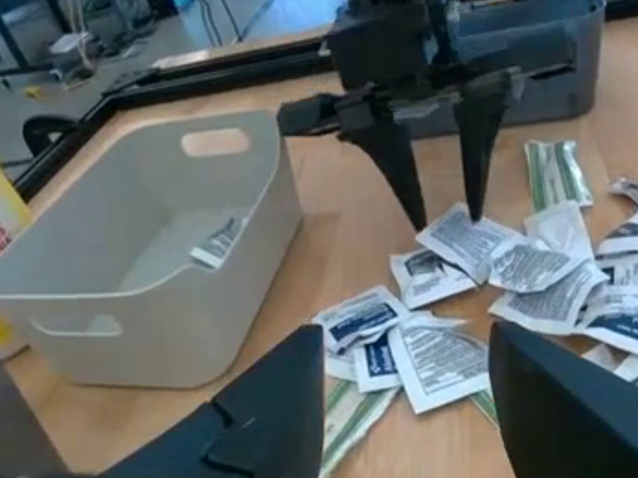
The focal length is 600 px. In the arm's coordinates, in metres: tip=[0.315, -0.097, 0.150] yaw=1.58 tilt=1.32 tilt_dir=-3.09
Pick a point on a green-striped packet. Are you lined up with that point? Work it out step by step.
Green-striped packet: pixel (556, 175)
Where the gripper would land if lowered vertically: below the picture
Offset right in the picture ≈ 0.109 m
Offset up in the picture ≈ 0.280 m
Picture right, in the arm's axes = (cos(yaw), sin(yaw)) = (cos(1.58), sin(1.58)) = (-0.009, 1.000)
Picture up, in the arm's axes = (-sin(yaw), cos(yaw)) = (-1.000, -0.009)
Move = offset right × picture right + offset up × picture up = 0.109 × (-0.009, 1.000) + 0.280 × (-1.000, -0.009) = (-0.281, 0.106) m
Goal = tip + move = (0.315, -0.097) + (-0.281, 0.106) = (0.034, 0.009) m
Distance to move = √((-0.281)² + 0.106²) = 0.300 m
Lined up (within 0.02 m)? 0.300 ≥ 0.02, so no
